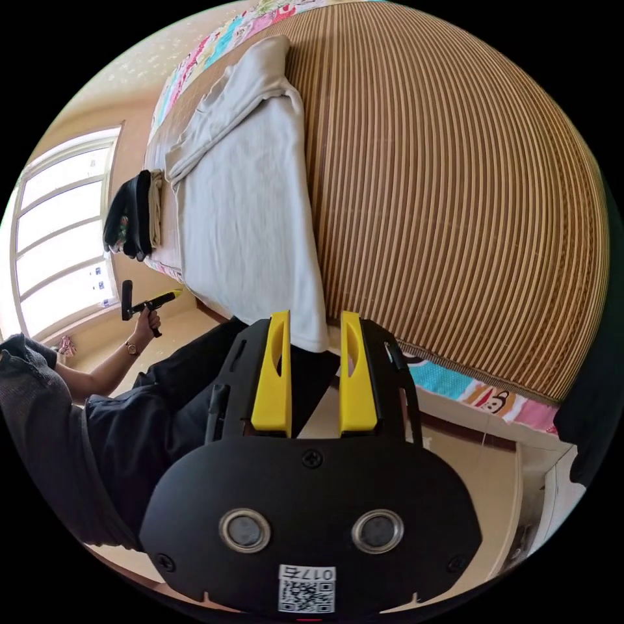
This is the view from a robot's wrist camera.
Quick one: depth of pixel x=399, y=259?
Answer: about 181 mm
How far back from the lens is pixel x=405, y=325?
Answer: about 200 mm
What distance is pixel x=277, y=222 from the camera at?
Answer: about 240 mm
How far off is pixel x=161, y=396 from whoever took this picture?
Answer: about 338 mm
